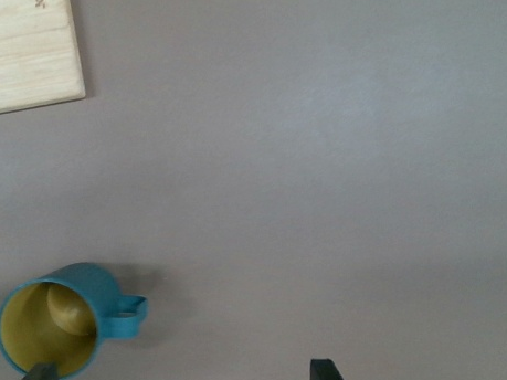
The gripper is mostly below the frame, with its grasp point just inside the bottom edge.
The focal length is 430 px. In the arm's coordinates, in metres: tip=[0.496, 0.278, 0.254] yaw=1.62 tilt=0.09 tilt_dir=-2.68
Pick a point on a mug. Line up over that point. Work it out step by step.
Mug: pixel (57, 318)
Where the gripper would land: (210, 264)
Gap right in the picture ≈ -0.149 m
Gap up in the picture ≈ -0.049 m
Picture right, in the arm's axes = (cos(yaw), sin(yaw)) = (cos(1.62), sin(1.62)) = (-0.049, 0.999)
Picture up, in the arm's axes = (-sin(yaw), cos(yaw)) = (-0.999, -0.049)
Move = gap right × picture right + gap up × picture up = -0.149 × (-0.049, 0.999) + (-0.049) × (-0.999, -0.049) = (0.056, -0.146) m
Goal = tip + move = (0.496, 0.278) + (0.056, -0.146) = (0.552, 0.132) m
Length of the move = √(0.056² + (-0.146)²) = 0.156 m
Lined up before moving (within 0.02 m)? 0.156 ≥ 0.02, so no
